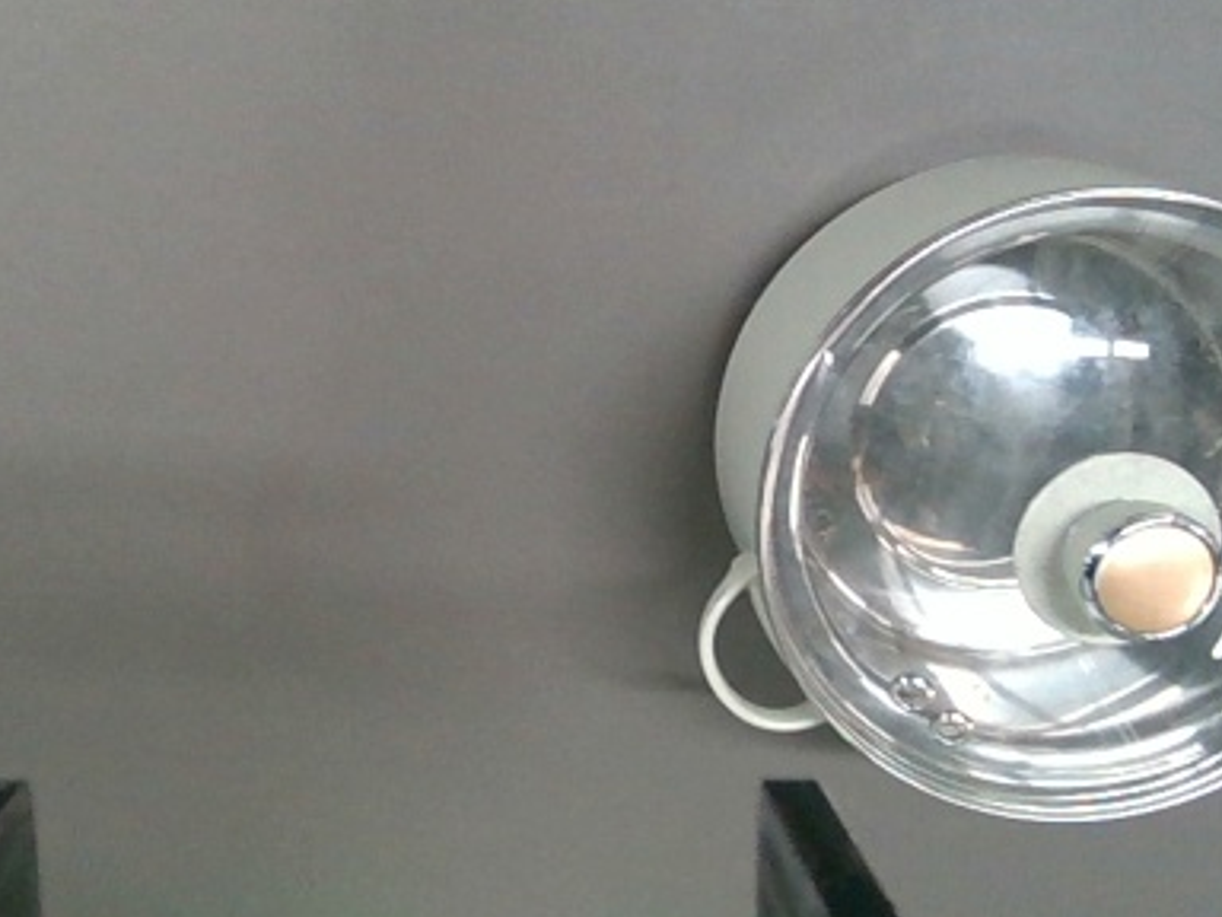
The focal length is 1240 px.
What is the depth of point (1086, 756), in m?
0.477
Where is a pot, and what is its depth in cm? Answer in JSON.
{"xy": [1029, 590], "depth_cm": 42.3}
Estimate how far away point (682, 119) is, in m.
0.556
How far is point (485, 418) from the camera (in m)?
0.596
